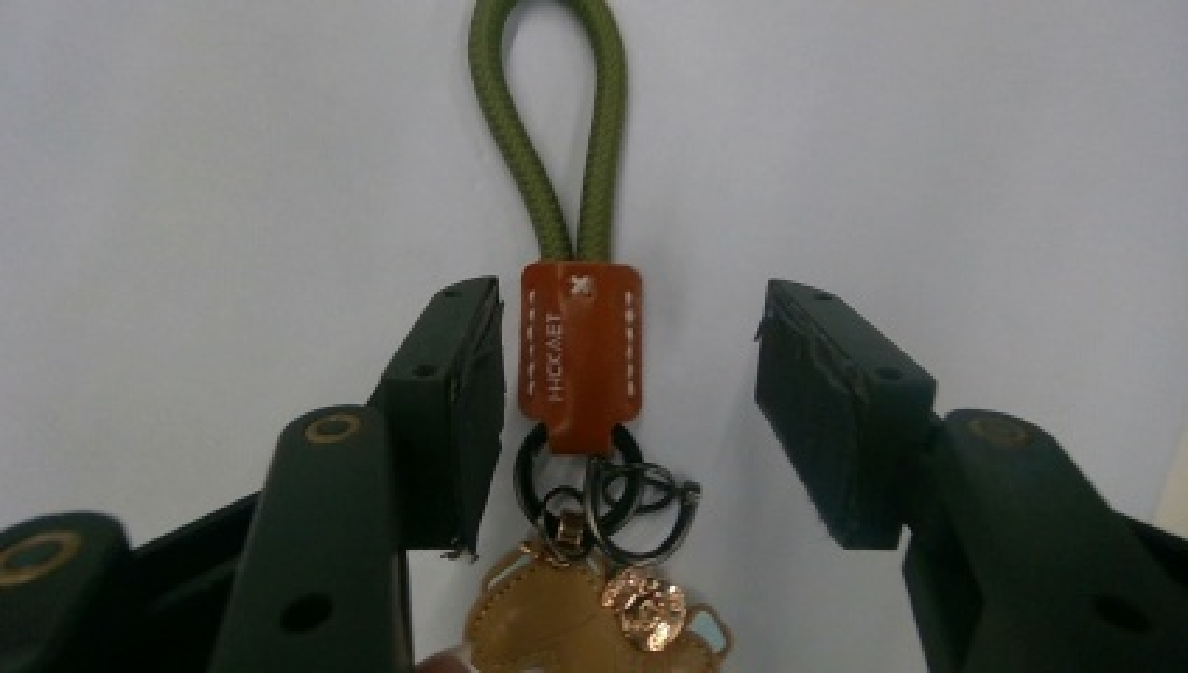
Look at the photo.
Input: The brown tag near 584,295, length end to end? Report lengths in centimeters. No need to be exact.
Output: 4 cm
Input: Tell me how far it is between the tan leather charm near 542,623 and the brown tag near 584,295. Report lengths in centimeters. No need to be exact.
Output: 7 cm
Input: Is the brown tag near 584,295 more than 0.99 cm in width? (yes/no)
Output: yes
